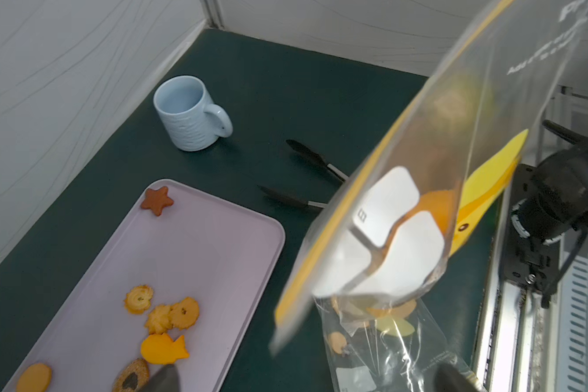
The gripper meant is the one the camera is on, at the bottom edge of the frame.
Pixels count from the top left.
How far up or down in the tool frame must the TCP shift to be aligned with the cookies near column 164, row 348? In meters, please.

0.237 meters down

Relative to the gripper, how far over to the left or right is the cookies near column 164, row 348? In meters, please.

0.190 meters left

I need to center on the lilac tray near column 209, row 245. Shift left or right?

Left

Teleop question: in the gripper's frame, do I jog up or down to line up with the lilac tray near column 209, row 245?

Down

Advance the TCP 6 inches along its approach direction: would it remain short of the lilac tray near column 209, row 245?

Yes

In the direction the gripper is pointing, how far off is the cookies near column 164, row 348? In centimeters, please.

21.6 centimeters

